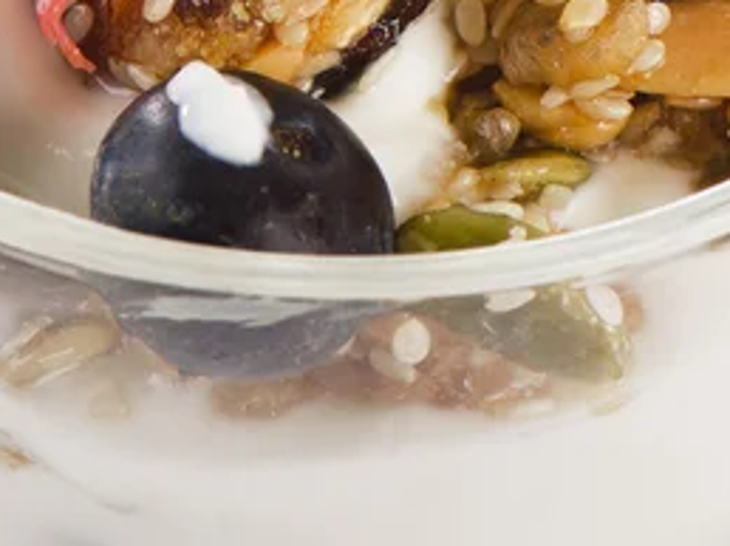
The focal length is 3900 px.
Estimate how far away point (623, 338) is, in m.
0.202
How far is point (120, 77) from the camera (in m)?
0.218
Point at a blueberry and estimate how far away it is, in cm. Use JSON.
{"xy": [239, 205], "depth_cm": 20.1}
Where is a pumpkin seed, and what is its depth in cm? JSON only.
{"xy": [459, 230], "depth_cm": 20.9}
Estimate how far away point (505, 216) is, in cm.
21.0
